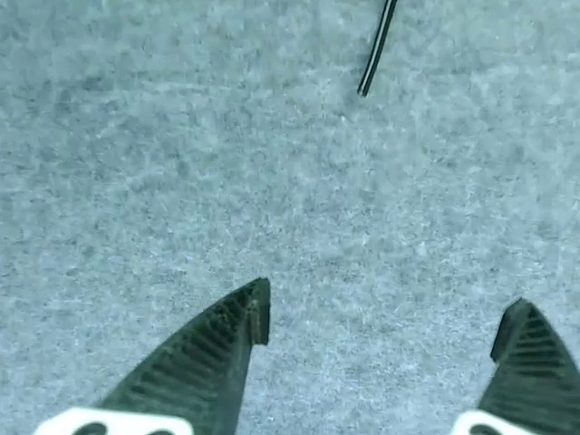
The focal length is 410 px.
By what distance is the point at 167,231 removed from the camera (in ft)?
0.666

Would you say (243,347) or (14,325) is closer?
(243,347)

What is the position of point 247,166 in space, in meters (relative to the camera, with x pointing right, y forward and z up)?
(-0.025, 0.198, 0.025)

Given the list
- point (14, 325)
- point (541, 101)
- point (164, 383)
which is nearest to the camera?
point (164, 383)

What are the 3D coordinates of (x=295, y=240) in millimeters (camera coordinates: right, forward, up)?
(-1, 199, -11)

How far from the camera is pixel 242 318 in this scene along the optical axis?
110mm

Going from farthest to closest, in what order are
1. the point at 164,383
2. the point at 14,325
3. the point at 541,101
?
the point at 14,325
the point at 541,101
the point at 164,383

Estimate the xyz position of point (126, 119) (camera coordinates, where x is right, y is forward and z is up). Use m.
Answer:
(-0.084, 0.199, 0.048)

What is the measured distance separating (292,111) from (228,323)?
4.67 inches

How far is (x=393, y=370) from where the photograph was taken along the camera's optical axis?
0.663ft

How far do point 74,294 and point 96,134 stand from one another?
8.1cm

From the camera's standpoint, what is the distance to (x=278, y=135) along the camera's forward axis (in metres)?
0.196

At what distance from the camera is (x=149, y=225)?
8.00 inches

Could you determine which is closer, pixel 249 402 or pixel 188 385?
pixel 188 385

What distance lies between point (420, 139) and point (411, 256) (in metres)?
0.056

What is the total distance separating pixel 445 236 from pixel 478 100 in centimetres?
6.5

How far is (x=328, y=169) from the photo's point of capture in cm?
19.5

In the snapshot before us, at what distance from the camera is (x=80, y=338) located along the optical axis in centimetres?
21.0

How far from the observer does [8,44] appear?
20.1 centimetres

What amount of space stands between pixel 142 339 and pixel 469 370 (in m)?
0.163

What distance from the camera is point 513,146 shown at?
0.624 feet

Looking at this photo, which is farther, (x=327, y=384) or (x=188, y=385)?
(x=327, y=384)

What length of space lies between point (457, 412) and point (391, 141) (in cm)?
13.6
